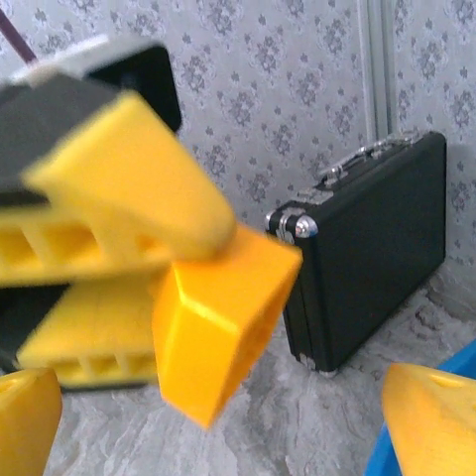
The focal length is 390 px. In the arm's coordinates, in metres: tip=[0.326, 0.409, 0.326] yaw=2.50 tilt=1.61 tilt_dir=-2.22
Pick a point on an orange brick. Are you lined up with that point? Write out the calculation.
Orange brick: at (216, 317)
Where the gripper would land if lowered vertically: (221, 385)
Offset right in the image ≈ 0.005 m
Offset up in the image ≈ -0.015 m, ignoring height (the point only appears above the landing spot because of the viewpoint)
Image right, in the arm's axes = (cos(yaw), sin(yaw)) = (cos(2.50), sin(2.50)) = (-0.801, 0.598)
Image up, in the arm's axes = (-sin(yaw), cos(yaw)) = (-0.598, -0.801)
Move = offset right × image right + offset up × image up = 0.005 × (-0.801, 0.598) + (-0.015) × (-0.598, -0.801) = (0.005, 0.015) m
New position = tip + move = (0.326, 0.409) + (0.005, 0.015) = (0.331, 0.424) m
Distance to move = √(0.005² + 0.015²) = 0.016 m
Lined up (within 0.02 m)? 0.016 < 0.02, so yes
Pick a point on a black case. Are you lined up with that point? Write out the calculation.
Black case: at (385, 239)
Where the gripper would land if lowered vertically: (221, 385)
Offset right in the image ≈ 0.169 m
Offset up in the image ≈ 0.346 m
Image right, in the arm's axes = (cos(yaw), sin(yaw)) = (cos(2.50), sin(2.50)) = (-0.801, 0.598)
Image up, in the arm's axes = (-sin(yaw), cos(yaw)) = (-0.598, -0.801)
Move = offset right × image right + offset up × image up = 0.169 × (-0.801, 0.598) + 0.346 × (-0.598, -0.801) = (-0.342, -0.176) m
New position = tip + move = (0.326, 0.409) + (-0.342, -0.176) = (-0.016, 0.233) m
Distance to move = √((-0.342)² + (-0.176)²) = 0.385 m
Lined up (within 0.02 m)? 0.385 ≥ 0.02, so no
